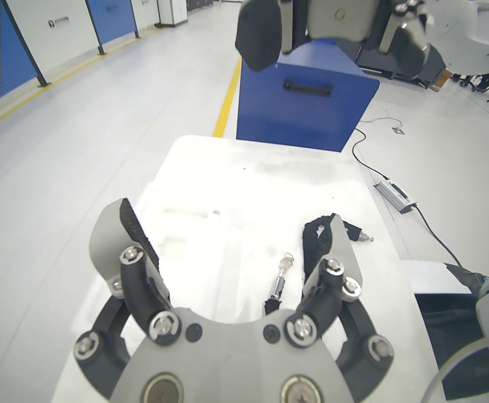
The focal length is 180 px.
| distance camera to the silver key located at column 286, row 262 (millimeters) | 367 |
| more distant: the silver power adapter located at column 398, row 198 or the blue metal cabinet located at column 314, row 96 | silver power adapter |
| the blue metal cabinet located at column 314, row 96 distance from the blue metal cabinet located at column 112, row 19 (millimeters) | 4746 |
